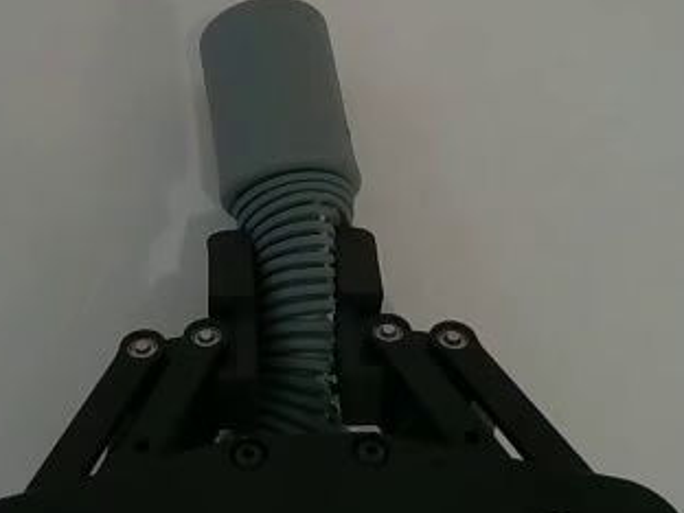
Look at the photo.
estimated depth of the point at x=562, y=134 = 8.3 inches.
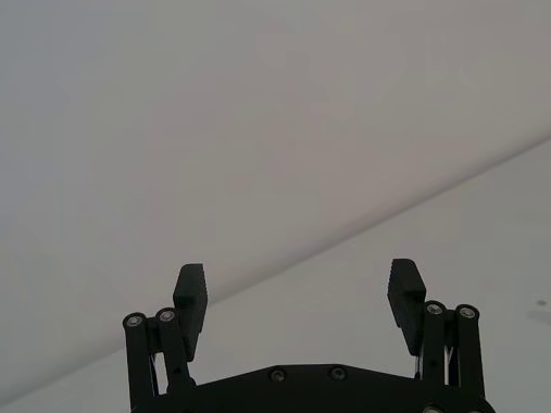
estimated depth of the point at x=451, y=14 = 15.4 inches.
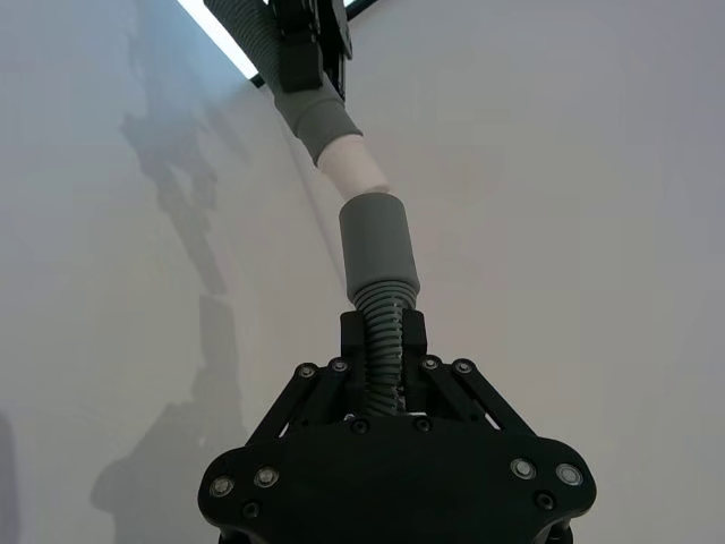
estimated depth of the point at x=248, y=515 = 3.9 inches.
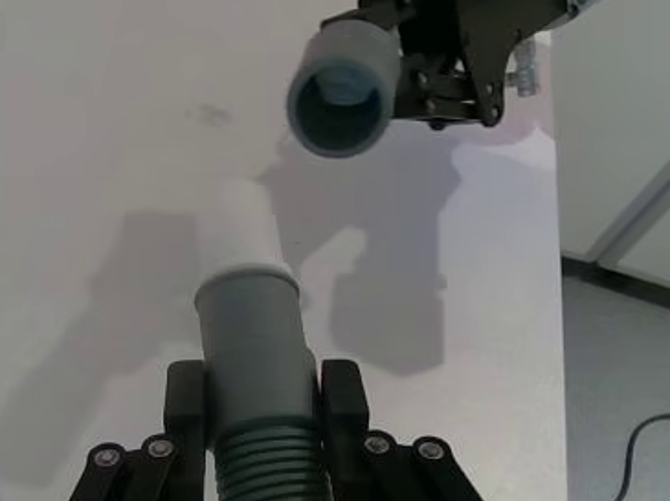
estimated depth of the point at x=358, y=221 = 16.7 inches.
